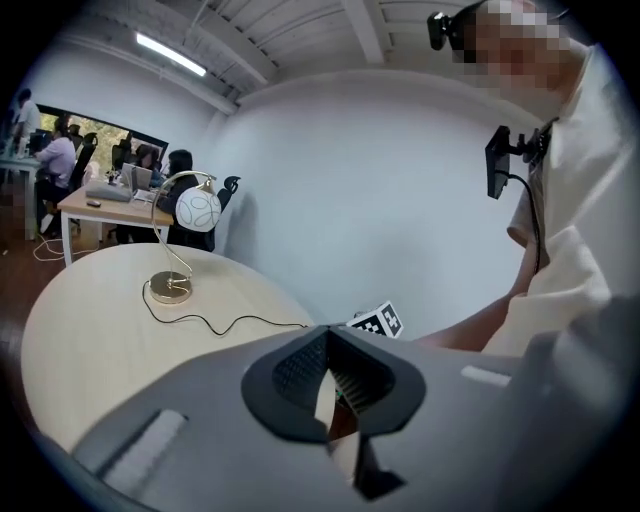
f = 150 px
<question>What distance is the lamp at (197, 209) from the camera at?</question>
<answer>The scene depth at the lamp at (197, 209) is 12.6 in.</answer>
<question>Distance between the surface at (423, 167) and the lamp at (197, 209) please</question>
<answer>The surface at (423, 167) and the lamp at (197, 209) are 43.3 in apart.</answer>
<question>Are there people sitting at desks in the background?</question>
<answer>Yes, a few people are sitting at desks on the left side of the room.</answer>
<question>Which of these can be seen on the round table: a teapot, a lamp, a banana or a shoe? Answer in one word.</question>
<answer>Lamp</answer>
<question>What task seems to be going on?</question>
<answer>A person wearing head and chest gear seems to be using a hand-held gripper by a round table, perhaps to record a demonstration, though the exact task isn't clear.</answer>
